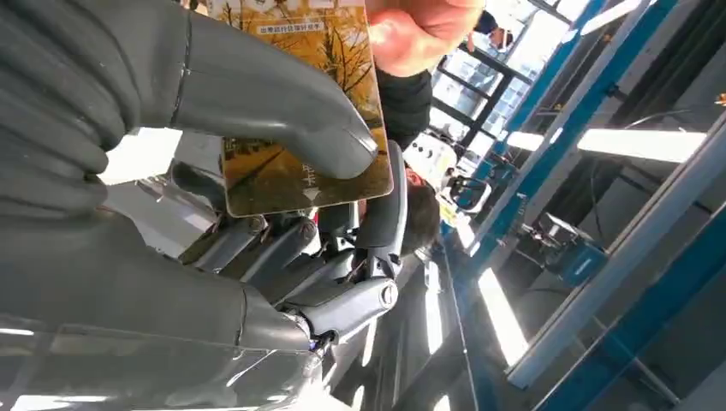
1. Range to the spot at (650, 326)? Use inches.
about 71.5 in
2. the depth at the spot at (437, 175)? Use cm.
about 228.1 cm
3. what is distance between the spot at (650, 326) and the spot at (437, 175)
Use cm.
about 133.2 cm
